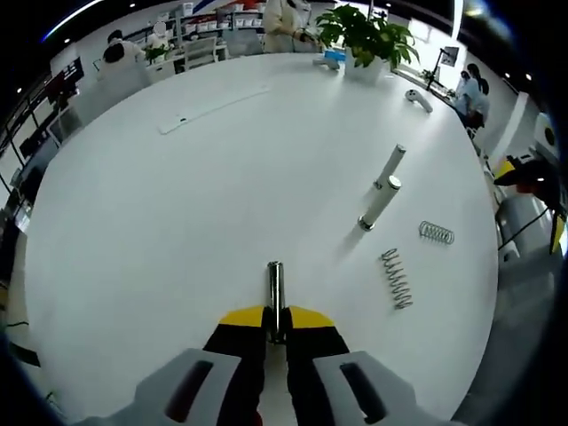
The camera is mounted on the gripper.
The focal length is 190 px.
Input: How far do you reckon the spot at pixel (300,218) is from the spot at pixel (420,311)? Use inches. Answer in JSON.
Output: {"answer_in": 5.6}
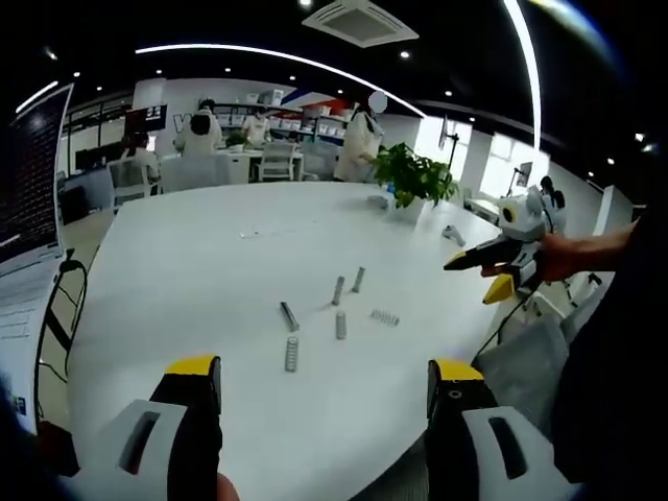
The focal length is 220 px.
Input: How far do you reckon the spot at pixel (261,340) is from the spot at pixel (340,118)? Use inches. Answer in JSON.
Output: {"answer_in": 247.1}
